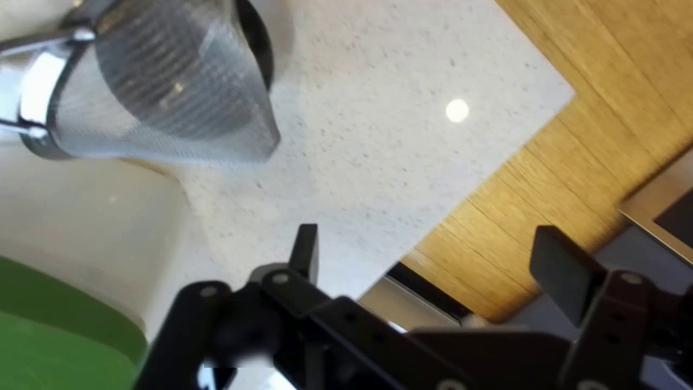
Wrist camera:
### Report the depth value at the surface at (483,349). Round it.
0.09 metres

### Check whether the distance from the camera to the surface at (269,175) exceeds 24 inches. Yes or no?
no

